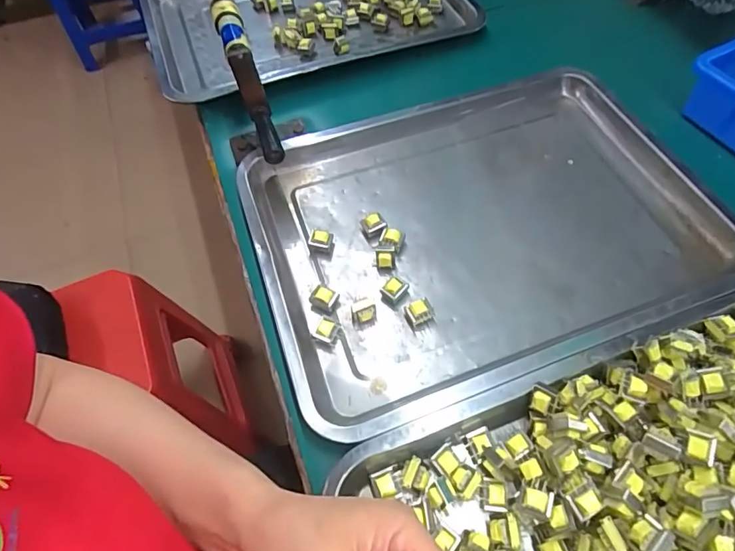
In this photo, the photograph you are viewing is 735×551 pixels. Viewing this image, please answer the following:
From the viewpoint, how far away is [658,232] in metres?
0.408

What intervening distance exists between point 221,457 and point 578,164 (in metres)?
0.410

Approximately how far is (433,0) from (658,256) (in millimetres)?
416

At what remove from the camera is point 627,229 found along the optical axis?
1.359 feet

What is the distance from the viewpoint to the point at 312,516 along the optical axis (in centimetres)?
23.6

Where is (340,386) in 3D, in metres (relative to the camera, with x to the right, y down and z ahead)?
(-0.020, 0.084, 0.361)

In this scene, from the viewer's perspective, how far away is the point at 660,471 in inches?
11.38

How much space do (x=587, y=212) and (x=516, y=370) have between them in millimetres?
188

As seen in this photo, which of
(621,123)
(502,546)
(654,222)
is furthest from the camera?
(621,123)

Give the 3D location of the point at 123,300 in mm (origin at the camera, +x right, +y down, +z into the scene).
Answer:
(-397, 40, 784)

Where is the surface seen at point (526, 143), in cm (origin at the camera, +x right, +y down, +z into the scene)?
(16.5, -13.8, 47.7)

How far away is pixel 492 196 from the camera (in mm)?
448

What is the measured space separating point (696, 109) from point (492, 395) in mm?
371

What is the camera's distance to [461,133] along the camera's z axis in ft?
1.574

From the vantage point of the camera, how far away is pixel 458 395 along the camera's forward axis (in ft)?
1.086

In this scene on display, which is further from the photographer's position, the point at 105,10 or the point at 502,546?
the point at 105,10

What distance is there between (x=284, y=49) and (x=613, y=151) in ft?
1.295

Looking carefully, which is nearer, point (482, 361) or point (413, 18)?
point (482, 361)

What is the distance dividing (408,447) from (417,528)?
93 millimetres

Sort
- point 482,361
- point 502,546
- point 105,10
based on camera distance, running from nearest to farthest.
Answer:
point 502,546
point 482,361
point 105,10

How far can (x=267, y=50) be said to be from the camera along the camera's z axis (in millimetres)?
570

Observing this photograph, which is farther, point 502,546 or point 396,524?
point 502,546

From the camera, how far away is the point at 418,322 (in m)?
0.377
